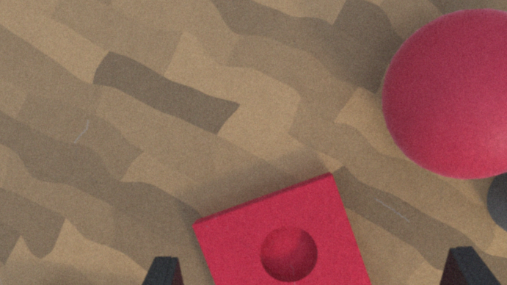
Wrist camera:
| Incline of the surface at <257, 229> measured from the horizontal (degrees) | 0 |
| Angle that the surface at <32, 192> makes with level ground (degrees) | 0 |
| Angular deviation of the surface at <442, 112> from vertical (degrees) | 53 |
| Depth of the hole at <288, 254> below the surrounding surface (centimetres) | 0.8 |
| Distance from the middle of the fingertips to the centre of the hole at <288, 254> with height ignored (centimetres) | 2.0 |
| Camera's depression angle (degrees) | 85 |
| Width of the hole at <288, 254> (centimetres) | 2.8 |
